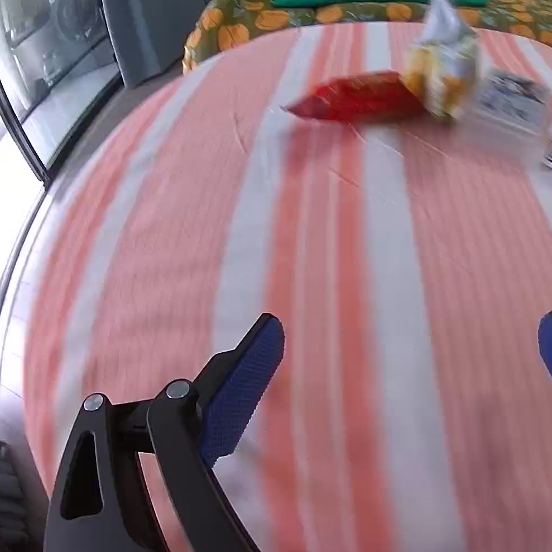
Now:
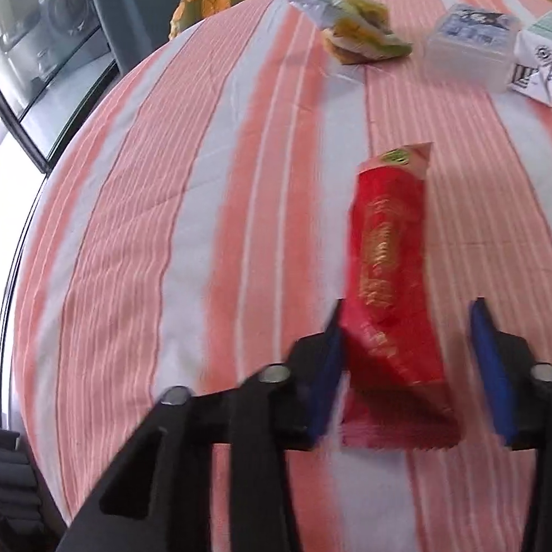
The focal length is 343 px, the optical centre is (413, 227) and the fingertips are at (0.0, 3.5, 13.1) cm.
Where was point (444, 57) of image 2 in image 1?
[480, 131]
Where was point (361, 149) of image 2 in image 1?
[406, 231]
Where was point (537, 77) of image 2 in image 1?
out of view
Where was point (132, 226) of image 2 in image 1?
[162, 295]
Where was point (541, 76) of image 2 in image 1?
out of view
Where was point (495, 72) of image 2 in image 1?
[530, 148]
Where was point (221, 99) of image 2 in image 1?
[250, 156]
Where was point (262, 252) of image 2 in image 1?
[314, 342]
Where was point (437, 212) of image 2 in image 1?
[482, 302]
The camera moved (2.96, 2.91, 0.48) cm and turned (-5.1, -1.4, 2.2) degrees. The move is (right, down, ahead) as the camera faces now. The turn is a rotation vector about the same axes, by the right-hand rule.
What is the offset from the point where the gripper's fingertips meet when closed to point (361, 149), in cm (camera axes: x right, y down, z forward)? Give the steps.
Same point in image 1: (406, 231)
Lens distortion: small
Without the rotation = (406, 231) rotated by (5.1, 1.4, -2.2) degrees = (414, 201)
Parallax in x = 414 - 361 = 53 px
Pixels from centre = 414 - 413 = 1 px
Depth = (focal length · move right - pixels from centre · move ahead) / parallax = (343 · 2.96 - 1 · 0.48) / 53 = (1015.28 - 0.48) / 53 = 1014.8 / 53 = 19.1 cm
Right of the camera ≈ -3.0 cm
Down from the camera ≈ -4.5 cm
From the fingertips = (right, down, depth) - fingertips = (-3.0, -4.5, 19.1) - (0.0, 3.5, 13.1) = (-3.0, -8.0, 6.0) cm
Between the fingers? no
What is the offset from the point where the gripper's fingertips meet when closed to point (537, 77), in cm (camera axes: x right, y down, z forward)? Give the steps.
Same point in image 1: out of view, so can't triangulate
Depth ≈ 20.1 cm
Right of the camera ≈ 8.2 cm
Down from the camera ≈ -10.0 cm
From the fingertips = (right, down, depth) - fingertips = (8.2, -10.0, 20.1) - (0.0, 3.5, 13.1) = (8.2, -13.5, 7.0) cm
Between the fingers? no
